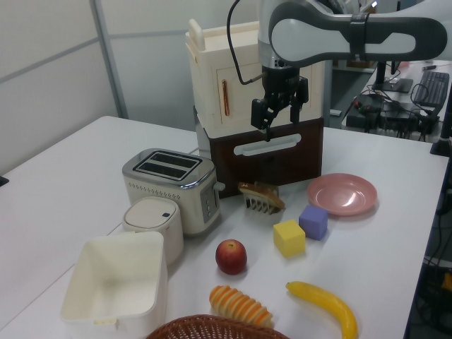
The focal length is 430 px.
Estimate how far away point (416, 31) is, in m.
0.575
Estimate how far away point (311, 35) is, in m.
0.641
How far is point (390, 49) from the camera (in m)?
0.602
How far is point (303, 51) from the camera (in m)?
0.660
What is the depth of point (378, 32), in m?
0.597
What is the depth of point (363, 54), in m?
0.625
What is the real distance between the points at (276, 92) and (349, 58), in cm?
23.1
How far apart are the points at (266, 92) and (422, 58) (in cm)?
33.2
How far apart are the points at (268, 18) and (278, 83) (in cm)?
13.0
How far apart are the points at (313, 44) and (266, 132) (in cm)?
29.0
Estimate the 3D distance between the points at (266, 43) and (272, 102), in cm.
12.8
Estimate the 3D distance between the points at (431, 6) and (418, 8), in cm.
1.6
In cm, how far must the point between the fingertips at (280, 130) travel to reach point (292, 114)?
4.7
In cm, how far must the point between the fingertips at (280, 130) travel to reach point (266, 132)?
5.6
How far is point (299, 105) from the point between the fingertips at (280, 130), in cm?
6.7
